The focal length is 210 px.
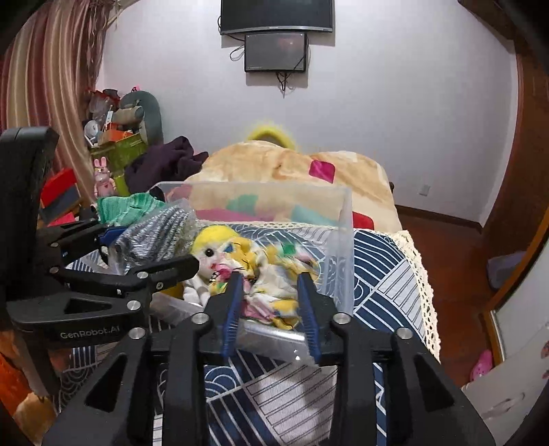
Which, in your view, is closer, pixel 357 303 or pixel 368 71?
pixel 357 303

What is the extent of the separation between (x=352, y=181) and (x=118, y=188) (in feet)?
3.41

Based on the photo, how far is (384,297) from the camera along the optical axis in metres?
0.17

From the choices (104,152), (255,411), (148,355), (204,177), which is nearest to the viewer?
(148,355)

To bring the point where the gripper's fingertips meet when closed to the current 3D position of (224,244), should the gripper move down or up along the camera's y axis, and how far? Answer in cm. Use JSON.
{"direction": "up", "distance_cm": 2.4}

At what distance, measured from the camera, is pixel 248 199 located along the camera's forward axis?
257 mm

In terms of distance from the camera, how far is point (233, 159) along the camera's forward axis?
72.2cm

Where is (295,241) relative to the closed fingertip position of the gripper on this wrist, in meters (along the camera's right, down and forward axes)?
(0.032, -0.020, 0.131)

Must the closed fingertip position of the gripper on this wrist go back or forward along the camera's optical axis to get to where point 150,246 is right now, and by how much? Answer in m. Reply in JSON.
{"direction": "forward", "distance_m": 0.020}

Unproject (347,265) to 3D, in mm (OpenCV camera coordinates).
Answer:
(52, 24, 131)

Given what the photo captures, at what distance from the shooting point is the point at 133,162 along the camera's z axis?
78.6 cm

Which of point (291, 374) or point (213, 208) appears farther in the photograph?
point (213, 208)

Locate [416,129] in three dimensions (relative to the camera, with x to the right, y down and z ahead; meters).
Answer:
(1.045, -0.701, 1.109)

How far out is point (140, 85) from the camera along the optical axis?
1264 millimetres

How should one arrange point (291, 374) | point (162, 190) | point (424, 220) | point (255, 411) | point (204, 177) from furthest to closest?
point (424, 220) > point (204, 177) > point (162, 190) > point (291, 374) > point (255, 411)

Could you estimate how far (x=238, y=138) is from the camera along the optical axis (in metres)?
1.47

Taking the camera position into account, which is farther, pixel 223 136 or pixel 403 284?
pixel 223 136

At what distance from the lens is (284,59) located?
39.33 inches

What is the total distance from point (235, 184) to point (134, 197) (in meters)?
0.12

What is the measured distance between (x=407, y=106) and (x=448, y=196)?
2.817ft

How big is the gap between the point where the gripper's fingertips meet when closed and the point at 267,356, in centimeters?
7.3

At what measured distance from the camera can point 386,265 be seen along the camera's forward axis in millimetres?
200

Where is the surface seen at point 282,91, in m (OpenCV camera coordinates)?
(0.094, -0.908, 1.201)

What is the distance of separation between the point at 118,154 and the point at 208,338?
1.63m

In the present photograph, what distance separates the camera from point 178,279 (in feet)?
0.43

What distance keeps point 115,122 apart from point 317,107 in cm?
157.7

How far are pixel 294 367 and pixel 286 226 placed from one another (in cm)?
17.2
